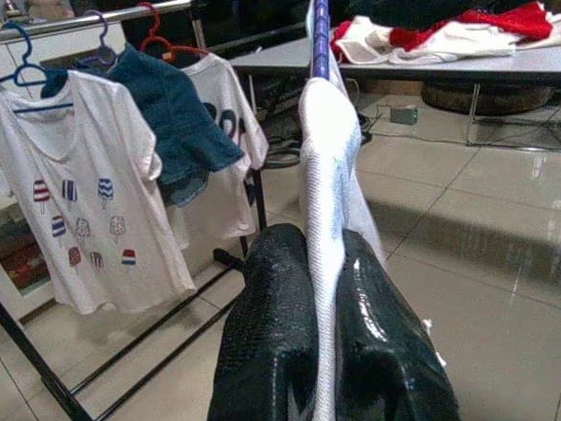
Give me the direct distance from the spot at x=151, y=135 to the spot at x=509, y=68. (Unit: inches) No need to be exact. -> 30 in
Which has the lower depth value, the spot at x=516, y=284 or the spot at x=509, y=68? -> the spot at x=509, y=68
Estimate the distance that separates the spot at x=516, y=284 and the spot at x=44, y=124. (Unit: inches) No need to be exact. -> 53 in
distance from camera to the spot at x=44, y=124? (Unit: inches) No need to be exact. -> 31 in
how far away is the spot at x=452, y=43 from the camera in this shot
(Unit: inches) No need to be exact. -> 35 in
Estimate the camera's range to the spot at x=151, y=135. (Unit: inches) No need to be exact. -> 32 in
i need the depth for the spot at x=109, y=256
(Unit: inches) No need to be exact. -> 37 in
If you stretched a string from the spot at x=109, y=256 straight to the spot at x=452, y=43, how long would it be? (Unit: inches) No need to be exact. -> 38 in
